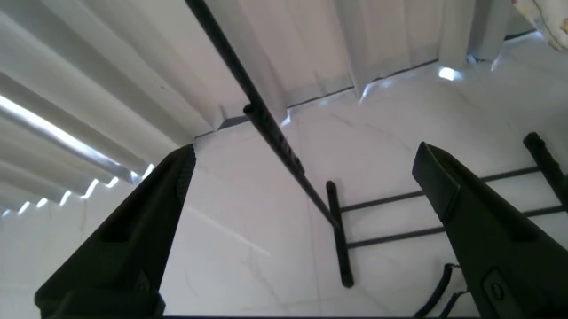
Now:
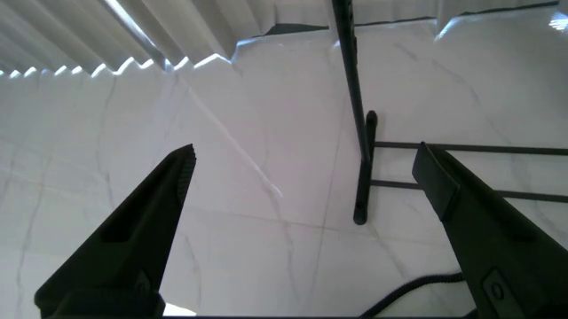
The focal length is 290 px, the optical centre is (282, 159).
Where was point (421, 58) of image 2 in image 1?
[355, 123]
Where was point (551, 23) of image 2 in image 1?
[441, 75]
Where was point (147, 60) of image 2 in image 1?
[112, 179]
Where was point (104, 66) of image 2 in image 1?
[69, 193]
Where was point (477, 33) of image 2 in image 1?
[391, 93]
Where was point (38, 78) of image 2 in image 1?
[0, 220]
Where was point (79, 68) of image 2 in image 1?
[44, 200]
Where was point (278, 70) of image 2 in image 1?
[238, 160]
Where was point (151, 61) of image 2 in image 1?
[116, 179]
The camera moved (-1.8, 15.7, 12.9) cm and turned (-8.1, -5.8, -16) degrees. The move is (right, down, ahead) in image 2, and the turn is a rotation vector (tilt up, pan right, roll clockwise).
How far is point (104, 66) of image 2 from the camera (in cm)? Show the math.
In image 1: (69, 193)
Lens distortion: small
With the camera's turn undone = (69, 193) rotated by (8.1, 5.8, 16) degrees = (114, 99)
Shift in y = 99 - 66 = 33 px
Pixels from centre = 99 - 159 = -60 px
Depth = (focal length · move down - pixels from centre · move ahead) / shift = (290 · 15.7 - (-60) · 12.9) / 33 = (4553 - (-774)) / 33 = 5327 / 33 = 161.4 cm
